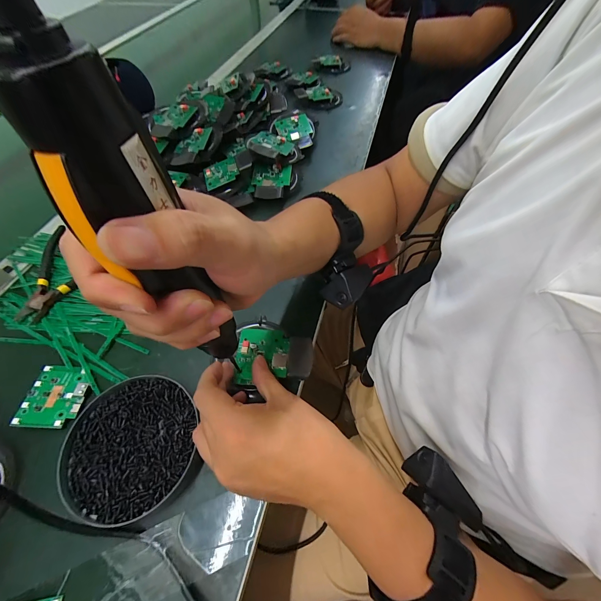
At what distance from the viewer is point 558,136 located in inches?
7.08

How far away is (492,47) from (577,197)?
91.3 cm

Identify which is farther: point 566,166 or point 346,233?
point 346,233

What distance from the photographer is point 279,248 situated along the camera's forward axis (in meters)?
0.18

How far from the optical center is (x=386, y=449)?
0.39 m

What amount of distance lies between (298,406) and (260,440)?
4.3 cm

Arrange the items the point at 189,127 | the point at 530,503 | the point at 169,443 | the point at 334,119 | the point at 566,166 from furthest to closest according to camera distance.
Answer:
the point at 334,119 > the point at 189,127 > the point at 169,443 > the point at 530,503 > the point at 566,166

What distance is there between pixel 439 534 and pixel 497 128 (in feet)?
1.04

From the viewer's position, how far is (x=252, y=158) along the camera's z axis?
16.71 inches

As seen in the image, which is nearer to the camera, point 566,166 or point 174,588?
point 566,166

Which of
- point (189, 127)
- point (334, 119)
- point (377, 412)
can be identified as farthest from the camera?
point (334, 119)

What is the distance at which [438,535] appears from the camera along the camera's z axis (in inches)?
7.99

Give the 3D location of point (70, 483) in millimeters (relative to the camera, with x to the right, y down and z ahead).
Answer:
(-191, 152, 232)

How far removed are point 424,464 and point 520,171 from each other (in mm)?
243

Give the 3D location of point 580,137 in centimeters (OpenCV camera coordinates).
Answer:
(17.0, -9.9, 17.0)

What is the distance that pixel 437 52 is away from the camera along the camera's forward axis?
2.470ft

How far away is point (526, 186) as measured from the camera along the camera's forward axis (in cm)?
19.6

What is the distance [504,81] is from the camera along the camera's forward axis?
211 millimetres

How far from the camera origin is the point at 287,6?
104.0cm

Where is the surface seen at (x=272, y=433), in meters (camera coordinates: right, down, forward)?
(-0.019, 0.091, 0.191)

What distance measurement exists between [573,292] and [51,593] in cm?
41.1

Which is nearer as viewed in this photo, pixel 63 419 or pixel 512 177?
pixel 512 177

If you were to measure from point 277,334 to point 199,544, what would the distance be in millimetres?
181
